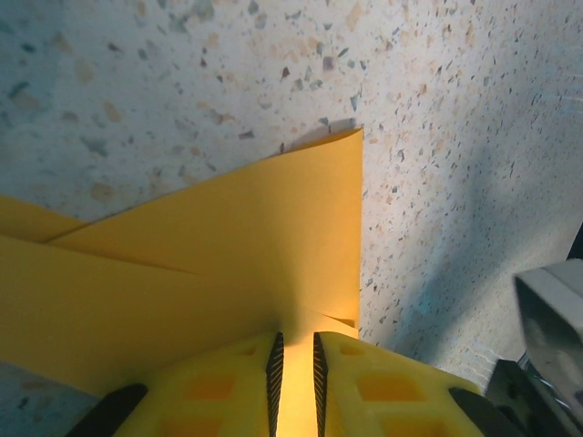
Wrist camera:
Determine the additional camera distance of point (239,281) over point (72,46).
roughly 35 mm
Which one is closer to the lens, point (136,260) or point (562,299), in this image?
point (136,260)
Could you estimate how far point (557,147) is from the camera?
roughly 231 mm
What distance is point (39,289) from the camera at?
roughly 52 mm
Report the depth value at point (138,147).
roughly 54 mm
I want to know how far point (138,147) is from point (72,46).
roughly 15 mm
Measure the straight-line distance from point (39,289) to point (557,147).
roughly 283 mm
